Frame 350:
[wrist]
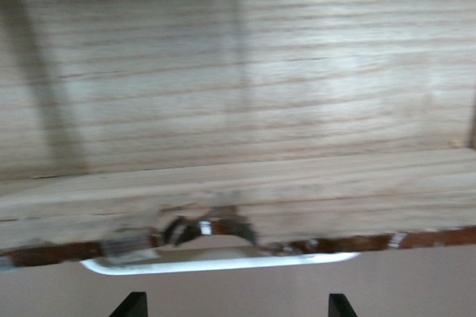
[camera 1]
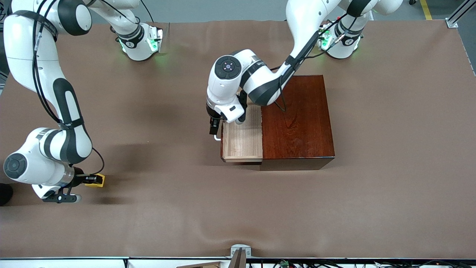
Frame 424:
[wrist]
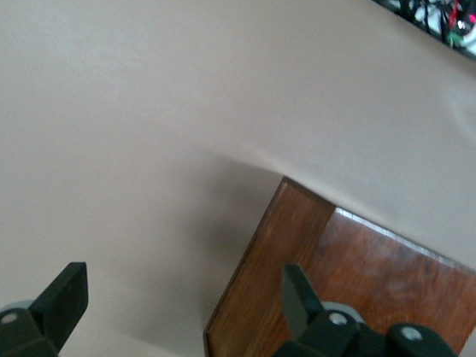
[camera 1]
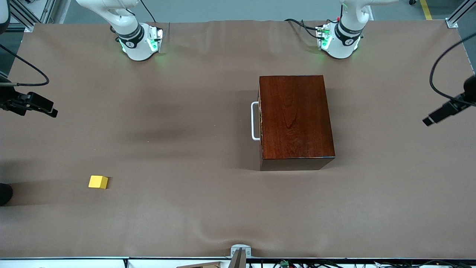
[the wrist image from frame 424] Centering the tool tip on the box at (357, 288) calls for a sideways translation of twenty centimetres to the right.
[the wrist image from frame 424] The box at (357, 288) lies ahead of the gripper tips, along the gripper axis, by twenty-five centimetres.
